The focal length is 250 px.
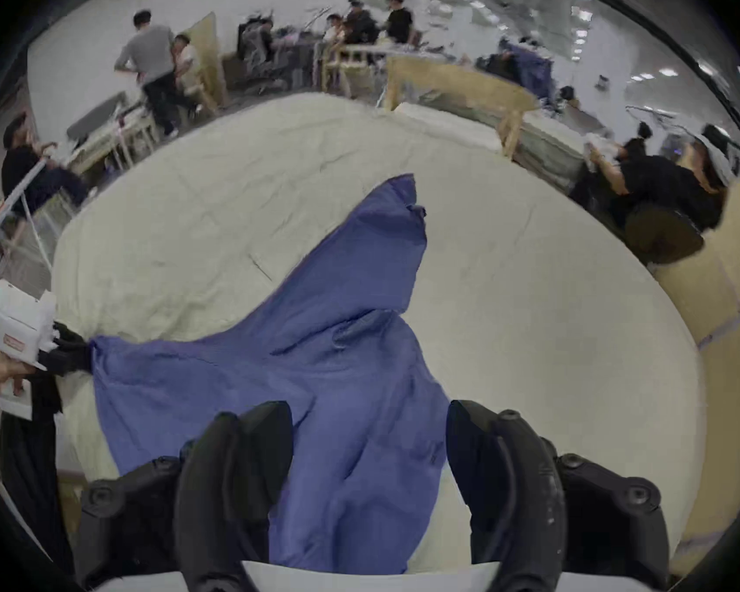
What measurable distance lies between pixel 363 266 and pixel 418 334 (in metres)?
0.110

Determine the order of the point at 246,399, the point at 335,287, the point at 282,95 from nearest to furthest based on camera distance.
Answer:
the point at 246,399 → the point at 335,287 → the point at 282,95

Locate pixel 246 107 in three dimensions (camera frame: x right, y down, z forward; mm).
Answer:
(-1465, -2208, 2098)

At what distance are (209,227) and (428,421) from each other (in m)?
0.418

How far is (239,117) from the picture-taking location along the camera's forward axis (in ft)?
2.089

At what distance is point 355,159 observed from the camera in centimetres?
47.5

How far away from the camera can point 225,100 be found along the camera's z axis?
198.3 cm

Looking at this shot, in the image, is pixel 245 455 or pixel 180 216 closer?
pixel 245 455

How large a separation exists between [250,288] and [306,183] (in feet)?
0.777

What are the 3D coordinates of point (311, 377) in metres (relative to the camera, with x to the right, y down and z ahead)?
(-0.060, 0.083, 0.239)

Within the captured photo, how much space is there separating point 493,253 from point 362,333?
0.249 m

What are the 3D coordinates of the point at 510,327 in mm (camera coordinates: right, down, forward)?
(183, 42, 289)

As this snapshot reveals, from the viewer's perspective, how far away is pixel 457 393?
0.789 feet

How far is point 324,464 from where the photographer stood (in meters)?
0.194

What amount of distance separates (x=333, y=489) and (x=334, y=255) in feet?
0.877

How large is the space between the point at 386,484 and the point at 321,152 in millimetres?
592

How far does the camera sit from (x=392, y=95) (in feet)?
2.463

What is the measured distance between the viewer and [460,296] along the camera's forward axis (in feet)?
1.009

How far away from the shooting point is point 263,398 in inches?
8.74

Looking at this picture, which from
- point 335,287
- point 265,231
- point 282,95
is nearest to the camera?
point 335,287

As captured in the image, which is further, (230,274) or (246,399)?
(230,274)

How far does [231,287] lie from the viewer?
0.288m

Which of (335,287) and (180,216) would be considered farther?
(180,216)
